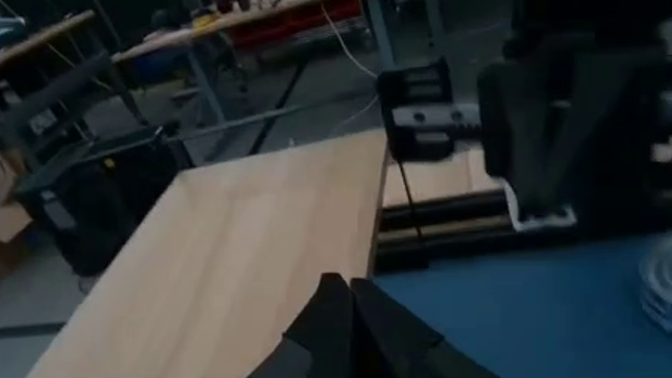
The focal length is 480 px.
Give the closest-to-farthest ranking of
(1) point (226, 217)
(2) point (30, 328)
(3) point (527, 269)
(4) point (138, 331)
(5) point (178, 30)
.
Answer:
(4) point (138, 331)
(1) point (226, 217)
(3) point (527, 269)
(2) point (30, 328)
(5) point (178, 30)

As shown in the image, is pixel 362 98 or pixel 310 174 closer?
pixel 310 174

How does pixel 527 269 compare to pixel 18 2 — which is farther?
pixel 18 2

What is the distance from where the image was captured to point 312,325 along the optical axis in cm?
7.8

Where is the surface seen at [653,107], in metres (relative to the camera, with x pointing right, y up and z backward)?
(0.121, 0.031, -0.190)

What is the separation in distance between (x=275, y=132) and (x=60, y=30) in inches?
64.10

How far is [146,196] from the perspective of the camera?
7.239 feet

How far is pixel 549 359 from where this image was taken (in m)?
0.321

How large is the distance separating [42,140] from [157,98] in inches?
42.97

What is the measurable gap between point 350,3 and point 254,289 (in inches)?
126.40

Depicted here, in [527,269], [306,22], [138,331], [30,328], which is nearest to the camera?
[138,331]

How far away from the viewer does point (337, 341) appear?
0.073 meters

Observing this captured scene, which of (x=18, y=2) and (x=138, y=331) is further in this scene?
(x=18, y=2)

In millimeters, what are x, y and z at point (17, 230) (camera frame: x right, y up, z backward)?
(-1743, -225, -2518)

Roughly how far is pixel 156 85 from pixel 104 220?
177.3 centimetres

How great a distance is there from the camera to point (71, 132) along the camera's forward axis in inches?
126.16

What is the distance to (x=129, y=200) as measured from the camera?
2.210 meters

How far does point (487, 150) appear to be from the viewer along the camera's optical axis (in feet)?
0.766

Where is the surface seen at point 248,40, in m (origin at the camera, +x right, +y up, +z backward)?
(-0.608, 1.020, -3.357)

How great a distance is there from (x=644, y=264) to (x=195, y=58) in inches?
127.37

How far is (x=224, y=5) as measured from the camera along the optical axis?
2.639m

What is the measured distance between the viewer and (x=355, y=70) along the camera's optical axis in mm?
3204

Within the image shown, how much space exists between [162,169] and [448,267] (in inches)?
76.27
